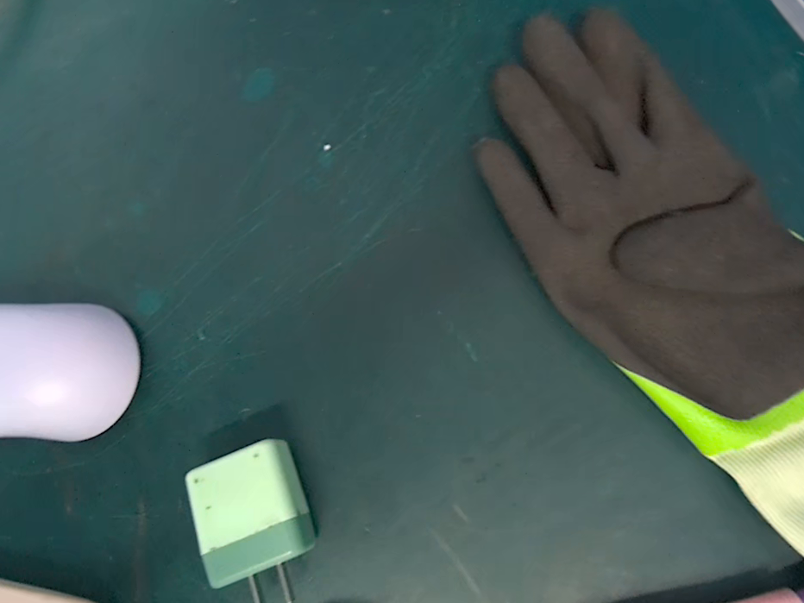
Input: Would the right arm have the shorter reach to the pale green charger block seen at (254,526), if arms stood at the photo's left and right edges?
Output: no
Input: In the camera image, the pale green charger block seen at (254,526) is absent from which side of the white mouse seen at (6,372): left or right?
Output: left
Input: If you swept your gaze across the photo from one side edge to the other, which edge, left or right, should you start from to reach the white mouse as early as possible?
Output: left
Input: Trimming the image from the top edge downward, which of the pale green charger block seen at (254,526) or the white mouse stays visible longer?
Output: the pale green charger block
